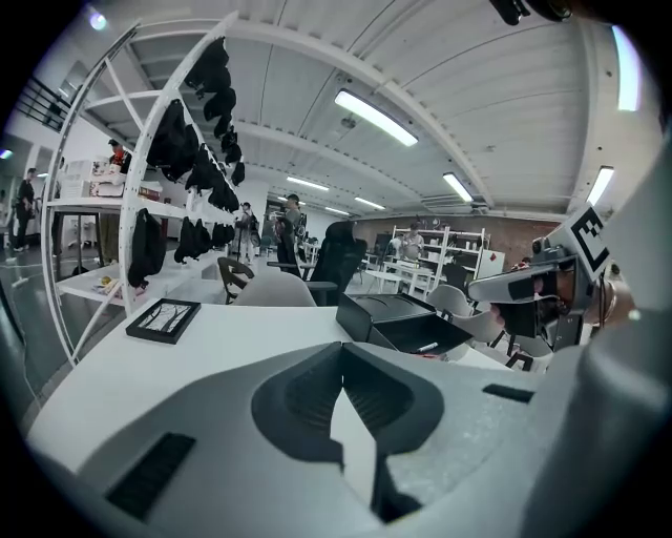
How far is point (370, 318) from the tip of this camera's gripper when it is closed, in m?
0.197

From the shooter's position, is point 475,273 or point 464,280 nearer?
point 464,280

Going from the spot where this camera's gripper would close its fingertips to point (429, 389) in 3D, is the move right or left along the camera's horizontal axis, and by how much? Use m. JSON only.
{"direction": "right", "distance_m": 0.024}

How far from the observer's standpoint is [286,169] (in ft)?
12.650

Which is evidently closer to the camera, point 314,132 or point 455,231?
point 314,132

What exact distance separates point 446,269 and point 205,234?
2571 millimetres

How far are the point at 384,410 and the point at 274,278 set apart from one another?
0.689 meters

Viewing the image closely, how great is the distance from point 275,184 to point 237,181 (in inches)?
113.41

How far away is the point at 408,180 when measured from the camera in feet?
11.084

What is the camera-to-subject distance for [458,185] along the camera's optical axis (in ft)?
7.598

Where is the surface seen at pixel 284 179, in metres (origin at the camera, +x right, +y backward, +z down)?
(-1.561, -4.153, -2.543)

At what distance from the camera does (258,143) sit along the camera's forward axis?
103.51 inches

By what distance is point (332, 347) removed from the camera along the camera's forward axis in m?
0.097

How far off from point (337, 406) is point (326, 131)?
327.1cm

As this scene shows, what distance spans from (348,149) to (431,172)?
1.792 metres

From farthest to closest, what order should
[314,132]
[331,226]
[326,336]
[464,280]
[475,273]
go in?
[475,273], [314,132], [464,280], [331,226], [326,336]

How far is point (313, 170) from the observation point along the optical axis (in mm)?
3771

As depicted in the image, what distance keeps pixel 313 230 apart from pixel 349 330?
442.4 centimetres

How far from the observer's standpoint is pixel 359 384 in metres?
0.081

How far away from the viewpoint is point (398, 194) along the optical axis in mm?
4190

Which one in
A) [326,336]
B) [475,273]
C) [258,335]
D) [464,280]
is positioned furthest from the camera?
[475,273]

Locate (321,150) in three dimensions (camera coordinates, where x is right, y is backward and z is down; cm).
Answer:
(-31.0, -270.3, -227.1)

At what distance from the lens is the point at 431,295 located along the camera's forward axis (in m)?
1.353

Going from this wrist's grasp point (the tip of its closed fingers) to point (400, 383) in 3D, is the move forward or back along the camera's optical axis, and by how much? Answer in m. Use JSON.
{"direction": "back", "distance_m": 0.057}

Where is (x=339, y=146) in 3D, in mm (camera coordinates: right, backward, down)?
(40, -2652, -2329)

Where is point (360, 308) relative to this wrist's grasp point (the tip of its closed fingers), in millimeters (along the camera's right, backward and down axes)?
(40, -215, 35)

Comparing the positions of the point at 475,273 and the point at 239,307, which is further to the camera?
the point at 475,273
